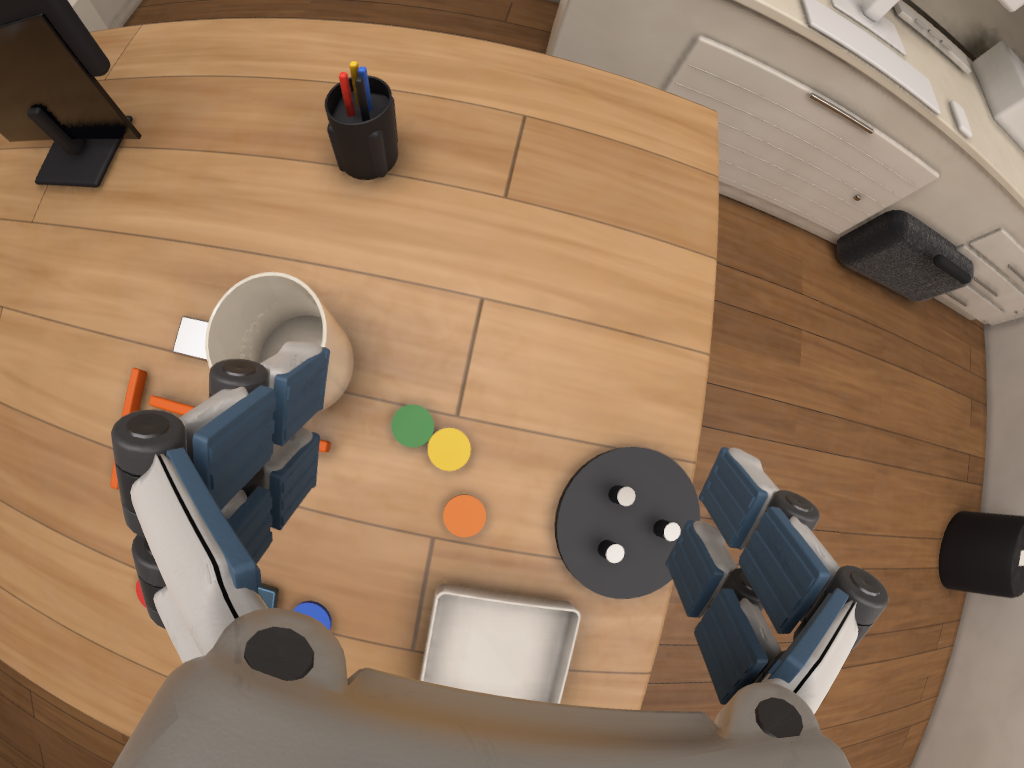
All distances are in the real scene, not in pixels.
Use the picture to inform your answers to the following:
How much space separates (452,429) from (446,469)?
1.63 inches

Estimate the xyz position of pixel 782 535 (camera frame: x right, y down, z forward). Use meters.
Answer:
(0.064, 0.036, 0.102)

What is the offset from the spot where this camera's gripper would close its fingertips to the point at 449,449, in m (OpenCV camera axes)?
(-0.064, 0.041, 0.349)

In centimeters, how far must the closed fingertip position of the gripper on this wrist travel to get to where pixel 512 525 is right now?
37.6

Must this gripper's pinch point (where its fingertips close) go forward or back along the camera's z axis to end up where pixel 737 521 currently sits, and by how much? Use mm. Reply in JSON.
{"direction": "back", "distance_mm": 25}

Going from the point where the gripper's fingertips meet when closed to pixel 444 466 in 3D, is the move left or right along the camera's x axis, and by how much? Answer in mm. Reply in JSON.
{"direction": "left", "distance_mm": 69}

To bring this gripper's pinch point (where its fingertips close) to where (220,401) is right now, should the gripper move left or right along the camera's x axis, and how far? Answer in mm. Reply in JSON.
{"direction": "left", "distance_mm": 61}

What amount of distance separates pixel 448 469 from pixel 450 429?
4.1 cm

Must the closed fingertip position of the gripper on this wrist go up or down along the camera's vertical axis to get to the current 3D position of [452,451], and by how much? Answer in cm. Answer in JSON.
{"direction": "down", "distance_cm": 4.3}

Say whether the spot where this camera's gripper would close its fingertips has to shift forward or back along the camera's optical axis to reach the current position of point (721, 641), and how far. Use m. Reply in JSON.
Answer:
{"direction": "back", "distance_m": 0.036}

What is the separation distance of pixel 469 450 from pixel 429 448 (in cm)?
4.1

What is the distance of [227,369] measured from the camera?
101 millimetres

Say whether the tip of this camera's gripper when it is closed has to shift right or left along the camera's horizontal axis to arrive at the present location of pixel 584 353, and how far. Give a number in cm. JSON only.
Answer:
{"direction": "right", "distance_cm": 7.9}

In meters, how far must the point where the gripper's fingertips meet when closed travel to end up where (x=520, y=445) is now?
0.370

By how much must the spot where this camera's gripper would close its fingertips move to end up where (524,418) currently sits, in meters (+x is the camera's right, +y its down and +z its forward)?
(0.013, 0.011, 0.372)

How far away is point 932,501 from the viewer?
147.4 cm

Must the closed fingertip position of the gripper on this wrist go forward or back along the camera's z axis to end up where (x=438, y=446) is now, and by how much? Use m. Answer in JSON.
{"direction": "forward", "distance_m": 0.348}

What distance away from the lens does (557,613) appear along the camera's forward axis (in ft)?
1.617

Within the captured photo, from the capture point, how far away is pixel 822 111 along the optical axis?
938mm

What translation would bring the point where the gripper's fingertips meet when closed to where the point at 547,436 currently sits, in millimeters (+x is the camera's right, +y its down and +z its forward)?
(37, 30, 373)
